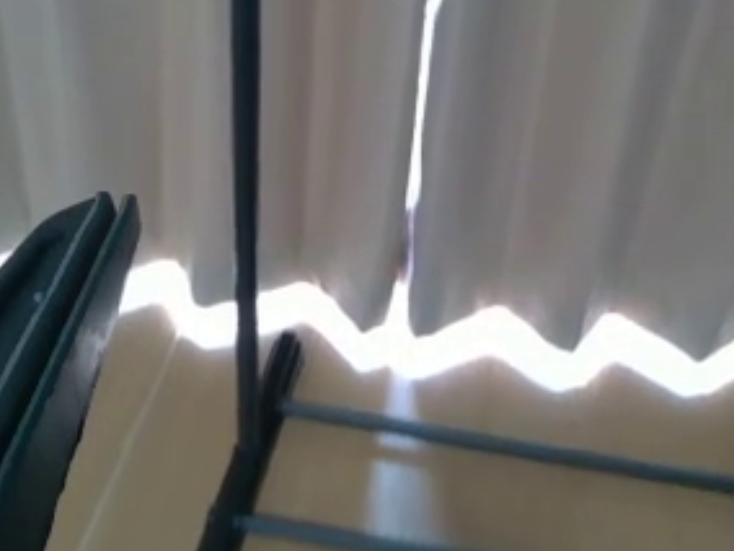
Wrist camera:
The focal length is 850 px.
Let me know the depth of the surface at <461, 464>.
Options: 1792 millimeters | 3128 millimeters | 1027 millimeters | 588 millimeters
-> 1027 millimeters
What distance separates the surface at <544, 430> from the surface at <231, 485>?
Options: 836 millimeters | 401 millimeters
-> 401 millimeters
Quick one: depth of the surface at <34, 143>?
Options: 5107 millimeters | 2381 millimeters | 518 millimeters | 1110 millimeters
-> 1110 millimeters
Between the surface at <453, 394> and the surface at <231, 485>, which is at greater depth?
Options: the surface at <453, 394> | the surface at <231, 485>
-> the surface at <453, 394>
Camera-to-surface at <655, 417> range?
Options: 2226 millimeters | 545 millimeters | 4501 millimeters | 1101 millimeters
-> 1101 millimeters
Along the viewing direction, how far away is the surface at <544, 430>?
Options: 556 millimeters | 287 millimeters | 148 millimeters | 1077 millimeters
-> 1077 millimeters
